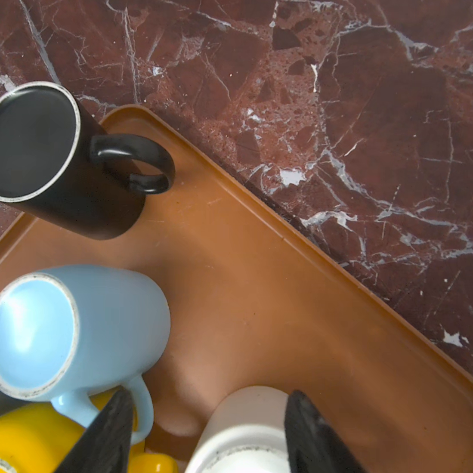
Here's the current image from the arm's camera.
Is the right half of the image free of the pale blue mug at (x=75, y=330)?
=> Yes
Which direction of camera yaw, left or right, would take the pale blue mug at (x=75, y=330) farther from the middle of the image?
=> Right
Looking at the front of a transparency of this image, is the yellow mug at (x=10, y=456) on the right or left of the white mug at (x=239, y=456)?
=> Left
Would a rightward sideways sweep of the gripper, in the camera's view, be the direction that could clip the black mug at (x=50, y=164)?
=> No
If someone who confuses left with right were asked to point at the object on the left here, which would they point at, the white mug at (x=239, y=456) or the yellow mug at (x=10, y=456)?
=> The white mug
